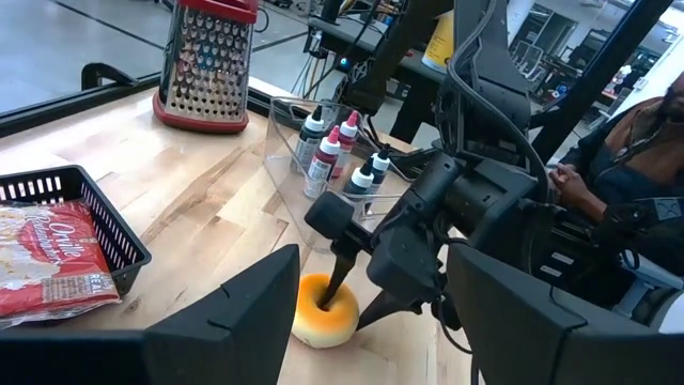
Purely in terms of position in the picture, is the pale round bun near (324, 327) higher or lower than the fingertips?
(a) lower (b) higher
(a) lower
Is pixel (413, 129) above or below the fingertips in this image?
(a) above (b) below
(a) above
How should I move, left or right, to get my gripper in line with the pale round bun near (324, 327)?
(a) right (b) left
(b) left
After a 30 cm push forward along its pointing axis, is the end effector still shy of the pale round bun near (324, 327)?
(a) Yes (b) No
(b) No
